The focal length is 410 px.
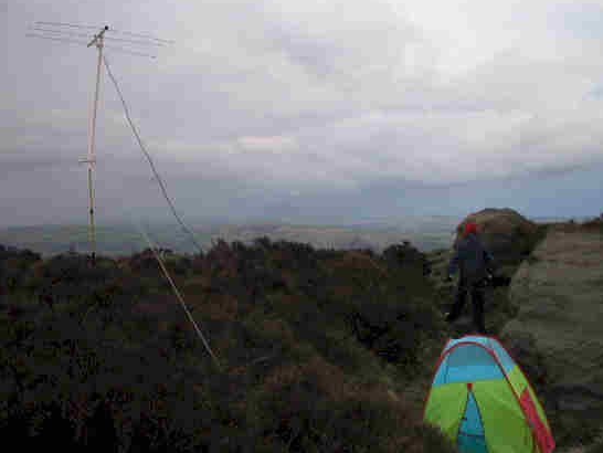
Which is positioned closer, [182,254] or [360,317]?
[360,317]

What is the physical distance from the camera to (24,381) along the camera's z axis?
4.00 metres

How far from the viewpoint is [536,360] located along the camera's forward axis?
7.90 m

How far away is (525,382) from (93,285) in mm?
7516

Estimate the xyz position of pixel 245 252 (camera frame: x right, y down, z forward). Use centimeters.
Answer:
(-169, 79, 1239)

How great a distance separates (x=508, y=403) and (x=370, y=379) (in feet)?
8.36

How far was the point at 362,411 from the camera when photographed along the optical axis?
520 centimetres

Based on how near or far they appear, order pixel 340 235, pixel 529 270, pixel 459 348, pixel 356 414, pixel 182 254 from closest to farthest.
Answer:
pixel 356 414
pixel 459 348
pixel 529 270
pixel 182 254
pixel 340 235

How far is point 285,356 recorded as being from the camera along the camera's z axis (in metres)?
6.79

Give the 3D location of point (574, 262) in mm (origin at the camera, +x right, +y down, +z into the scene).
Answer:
(6386, 844, 9626)

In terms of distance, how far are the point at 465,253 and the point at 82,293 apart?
28.4ft

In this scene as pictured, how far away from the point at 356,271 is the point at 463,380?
6169 mm

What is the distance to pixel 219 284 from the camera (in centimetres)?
953

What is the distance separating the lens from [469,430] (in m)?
6.59

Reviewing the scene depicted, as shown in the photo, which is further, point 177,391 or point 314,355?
point 314,355

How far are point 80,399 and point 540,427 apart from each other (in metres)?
6.52

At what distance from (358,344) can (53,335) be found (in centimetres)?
642

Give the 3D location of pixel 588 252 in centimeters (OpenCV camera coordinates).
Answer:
(681, 62, 979)

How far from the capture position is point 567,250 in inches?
409

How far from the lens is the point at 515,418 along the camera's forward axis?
641 centimetres

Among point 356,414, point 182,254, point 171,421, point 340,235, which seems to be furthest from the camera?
point 340,235

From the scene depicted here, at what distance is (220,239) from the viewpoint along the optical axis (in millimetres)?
13667

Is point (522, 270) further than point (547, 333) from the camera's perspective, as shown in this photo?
Yes
